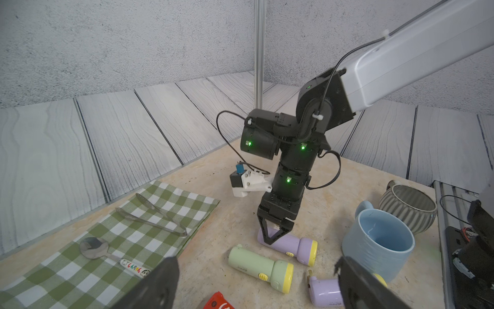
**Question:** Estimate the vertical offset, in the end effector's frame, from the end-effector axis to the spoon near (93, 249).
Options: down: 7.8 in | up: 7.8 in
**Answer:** down: 7.8 in

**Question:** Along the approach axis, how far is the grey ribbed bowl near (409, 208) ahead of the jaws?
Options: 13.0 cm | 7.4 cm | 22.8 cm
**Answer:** 22.8 cm

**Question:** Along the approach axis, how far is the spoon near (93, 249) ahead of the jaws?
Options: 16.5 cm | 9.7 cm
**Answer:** 16.5 cm

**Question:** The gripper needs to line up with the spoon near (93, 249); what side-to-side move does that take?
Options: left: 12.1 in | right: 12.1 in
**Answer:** left: 12.1 in

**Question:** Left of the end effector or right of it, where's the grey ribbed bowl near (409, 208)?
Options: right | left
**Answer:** right

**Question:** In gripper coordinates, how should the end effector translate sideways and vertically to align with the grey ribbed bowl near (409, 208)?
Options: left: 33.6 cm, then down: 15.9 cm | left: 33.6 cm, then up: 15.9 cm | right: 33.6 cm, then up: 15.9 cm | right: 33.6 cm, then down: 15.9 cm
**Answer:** right: 33.6 cm, then down: 15.9 cm

